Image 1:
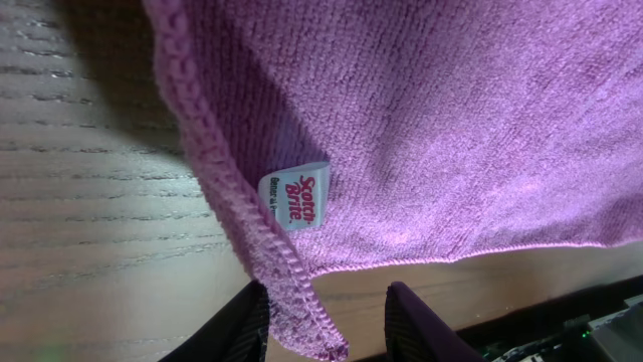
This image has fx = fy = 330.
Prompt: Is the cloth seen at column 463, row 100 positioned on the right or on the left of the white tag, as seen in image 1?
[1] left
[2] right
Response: 2

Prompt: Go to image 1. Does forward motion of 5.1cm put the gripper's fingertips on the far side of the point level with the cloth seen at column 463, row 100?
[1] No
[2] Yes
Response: 2

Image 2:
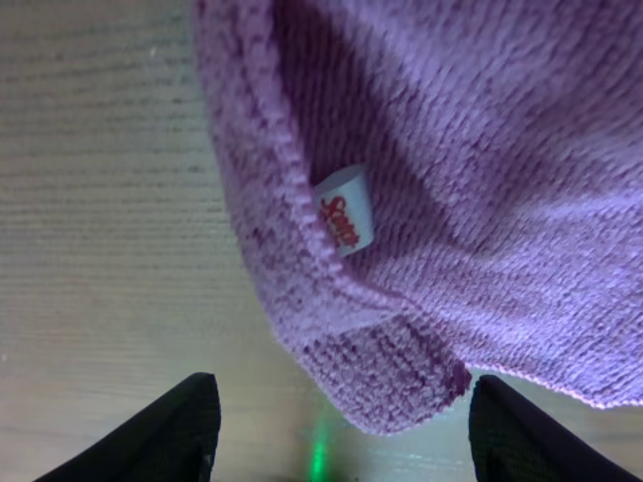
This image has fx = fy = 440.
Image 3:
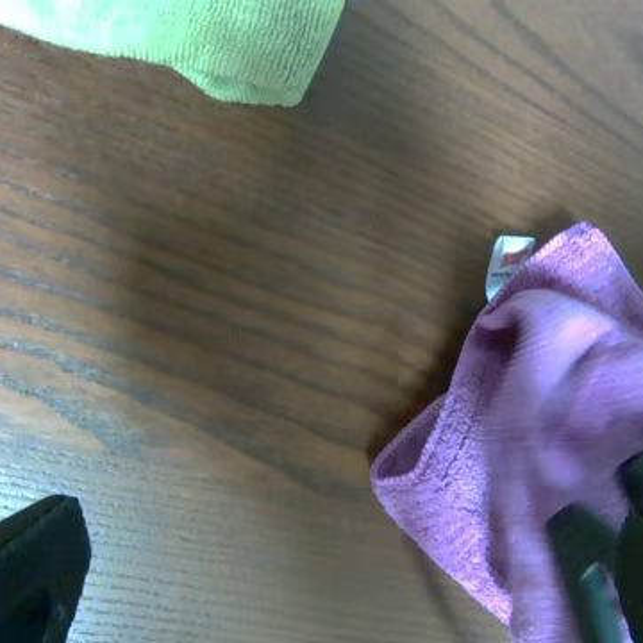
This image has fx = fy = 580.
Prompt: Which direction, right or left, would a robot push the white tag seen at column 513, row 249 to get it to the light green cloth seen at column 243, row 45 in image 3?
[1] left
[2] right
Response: 1

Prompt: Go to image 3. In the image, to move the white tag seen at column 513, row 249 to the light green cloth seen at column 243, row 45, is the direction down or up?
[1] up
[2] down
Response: 1

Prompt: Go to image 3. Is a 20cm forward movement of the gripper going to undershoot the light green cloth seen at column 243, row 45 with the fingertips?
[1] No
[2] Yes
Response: 1

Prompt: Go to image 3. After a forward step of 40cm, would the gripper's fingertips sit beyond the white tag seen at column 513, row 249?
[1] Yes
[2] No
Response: 1

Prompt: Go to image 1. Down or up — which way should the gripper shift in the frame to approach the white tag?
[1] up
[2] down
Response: 1

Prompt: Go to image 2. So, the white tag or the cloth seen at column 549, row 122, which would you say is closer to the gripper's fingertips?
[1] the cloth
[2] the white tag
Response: 2

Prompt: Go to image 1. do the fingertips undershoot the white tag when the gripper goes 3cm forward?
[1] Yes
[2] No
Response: 2

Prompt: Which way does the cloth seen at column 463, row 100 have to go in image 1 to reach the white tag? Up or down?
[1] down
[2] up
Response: 1

